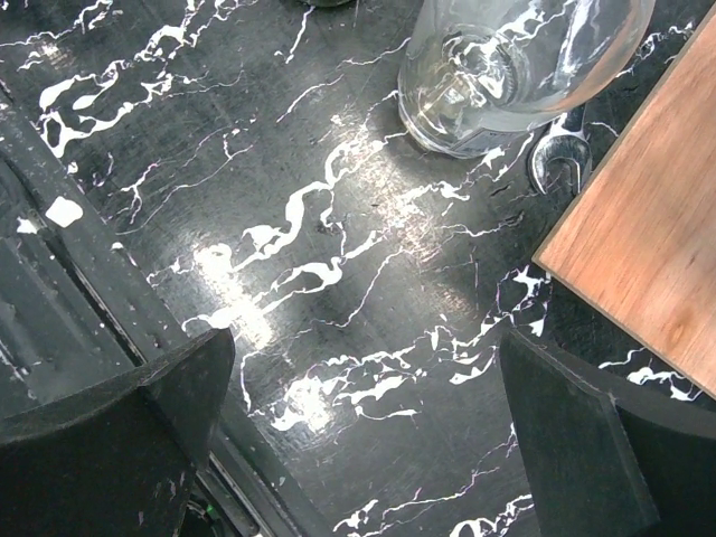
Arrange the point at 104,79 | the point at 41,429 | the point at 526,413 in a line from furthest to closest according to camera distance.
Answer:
the point at 104,79 > the point at 526,413 > the point at 41,429

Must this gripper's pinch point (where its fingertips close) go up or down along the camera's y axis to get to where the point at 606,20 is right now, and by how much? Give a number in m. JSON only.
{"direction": "up", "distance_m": 0.121}

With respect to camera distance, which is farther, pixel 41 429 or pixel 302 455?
pixel 302 455

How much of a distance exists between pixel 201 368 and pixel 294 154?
0.224 metres

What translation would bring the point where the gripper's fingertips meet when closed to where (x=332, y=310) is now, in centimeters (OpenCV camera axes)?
(-1.9, 0.8, 18.1)

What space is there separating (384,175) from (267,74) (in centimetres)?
10.0

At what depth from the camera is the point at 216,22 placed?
0.316m

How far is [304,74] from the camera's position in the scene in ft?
1.053

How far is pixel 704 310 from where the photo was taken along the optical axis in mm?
332

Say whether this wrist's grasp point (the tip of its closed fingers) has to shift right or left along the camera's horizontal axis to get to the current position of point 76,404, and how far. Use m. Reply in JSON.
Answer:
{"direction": "left", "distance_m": 0.053}

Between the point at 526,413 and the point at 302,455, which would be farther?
the point at 302,455

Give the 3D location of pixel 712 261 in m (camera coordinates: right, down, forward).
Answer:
(0.249, -0.005, 0.330)

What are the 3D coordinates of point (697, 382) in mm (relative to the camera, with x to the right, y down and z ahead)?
(244, 82, 338)

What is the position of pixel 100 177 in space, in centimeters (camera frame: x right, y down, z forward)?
(-16.6, -5.9, 31.7)

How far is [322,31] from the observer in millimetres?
320

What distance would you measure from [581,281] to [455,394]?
116 mm

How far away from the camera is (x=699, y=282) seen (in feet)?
1.085

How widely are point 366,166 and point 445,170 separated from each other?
54mm

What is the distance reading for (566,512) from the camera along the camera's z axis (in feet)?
0.322

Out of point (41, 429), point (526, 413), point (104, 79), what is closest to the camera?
point (41, 429)

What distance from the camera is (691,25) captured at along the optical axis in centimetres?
33.4

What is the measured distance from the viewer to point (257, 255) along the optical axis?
1.067ft

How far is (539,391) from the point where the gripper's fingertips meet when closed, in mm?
55

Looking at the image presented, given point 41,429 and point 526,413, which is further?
point 526,413

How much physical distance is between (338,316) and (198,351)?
0.695 feet

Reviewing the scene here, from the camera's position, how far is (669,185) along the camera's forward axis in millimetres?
326

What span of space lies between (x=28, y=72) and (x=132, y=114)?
6.8 centimetres
